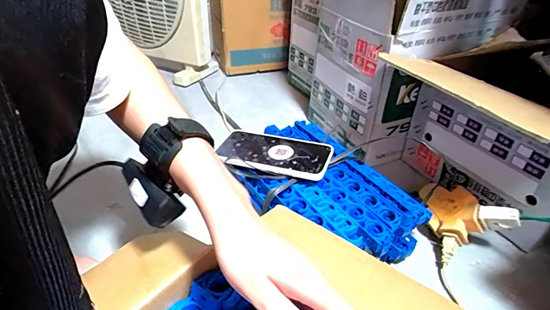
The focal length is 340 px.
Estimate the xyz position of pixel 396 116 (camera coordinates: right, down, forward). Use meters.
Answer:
(0.208, -0.066, 0.580)

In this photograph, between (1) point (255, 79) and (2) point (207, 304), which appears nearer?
(2) point (207, 304)

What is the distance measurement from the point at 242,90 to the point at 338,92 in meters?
0.34

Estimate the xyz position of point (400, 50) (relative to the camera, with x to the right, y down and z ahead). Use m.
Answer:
(0.186, -0.155, 0.504)

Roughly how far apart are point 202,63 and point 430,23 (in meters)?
0.56

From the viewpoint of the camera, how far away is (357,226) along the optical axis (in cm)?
39.5

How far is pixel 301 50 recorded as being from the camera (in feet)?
2.70

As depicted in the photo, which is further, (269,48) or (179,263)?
(269,48)

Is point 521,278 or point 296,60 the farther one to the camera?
point 296,60

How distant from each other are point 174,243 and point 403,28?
1.349 feet

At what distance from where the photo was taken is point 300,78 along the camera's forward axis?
0.85 m

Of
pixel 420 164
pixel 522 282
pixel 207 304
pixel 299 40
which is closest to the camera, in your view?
pixel 207 304

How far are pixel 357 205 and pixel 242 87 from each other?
56.9 cm

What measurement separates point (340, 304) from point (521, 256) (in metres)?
0.38

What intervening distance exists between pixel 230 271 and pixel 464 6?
522mm

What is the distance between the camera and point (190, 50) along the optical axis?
84.9 cm

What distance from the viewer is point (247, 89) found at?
898mm

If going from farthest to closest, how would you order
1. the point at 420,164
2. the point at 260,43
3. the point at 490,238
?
the point at 260,43 > the point at 420,164 > the point at 490,238

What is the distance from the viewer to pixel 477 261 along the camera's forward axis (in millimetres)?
454

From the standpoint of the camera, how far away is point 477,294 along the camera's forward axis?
41.5cm

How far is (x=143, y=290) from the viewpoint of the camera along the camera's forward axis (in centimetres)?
30.6

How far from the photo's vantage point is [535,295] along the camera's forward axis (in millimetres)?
413

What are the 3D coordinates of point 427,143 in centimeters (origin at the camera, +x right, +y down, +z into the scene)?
(26.0, -2.0, 57.9)
